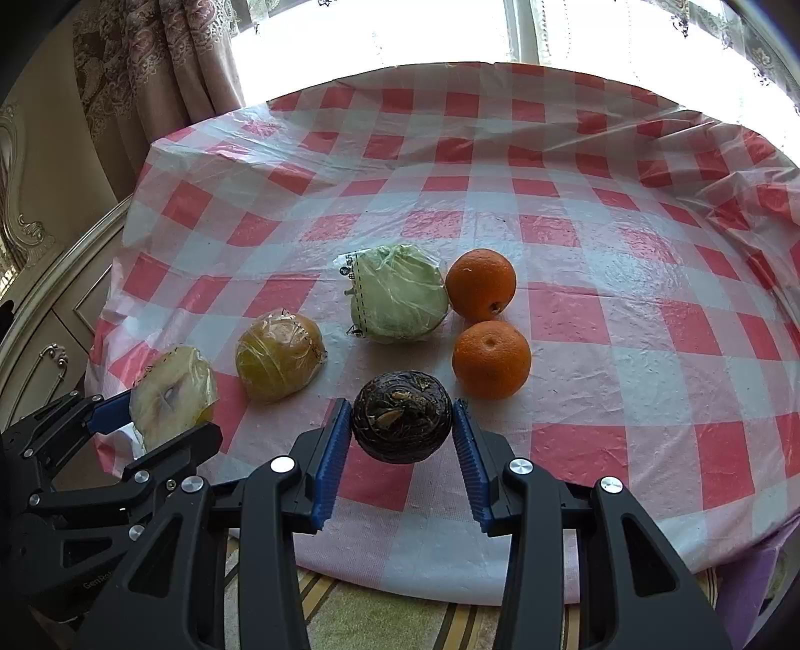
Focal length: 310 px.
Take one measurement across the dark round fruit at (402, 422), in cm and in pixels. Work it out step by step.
Real size ~ 3.8 cm
Edges: (402, 370), (402, 464)
Apparent size = 464 - 370 = 94 px
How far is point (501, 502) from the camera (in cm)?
6.8
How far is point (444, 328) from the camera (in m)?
0.198
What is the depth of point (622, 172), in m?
0.349
